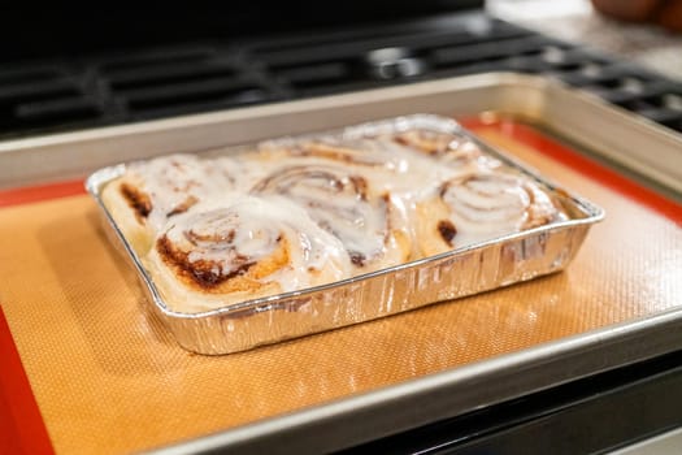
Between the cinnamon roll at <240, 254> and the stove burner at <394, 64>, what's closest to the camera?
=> That's the cinnamon roll.
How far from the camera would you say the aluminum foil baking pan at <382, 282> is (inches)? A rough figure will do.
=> I'd estimate 27in.
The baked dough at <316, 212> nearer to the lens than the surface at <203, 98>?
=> Yes.
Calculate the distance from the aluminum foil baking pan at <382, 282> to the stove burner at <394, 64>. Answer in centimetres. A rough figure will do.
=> Approximately 39cm.
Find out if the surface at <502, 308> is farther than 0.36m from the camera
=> Yes.
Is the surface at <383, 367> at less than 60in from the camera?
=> Yes.
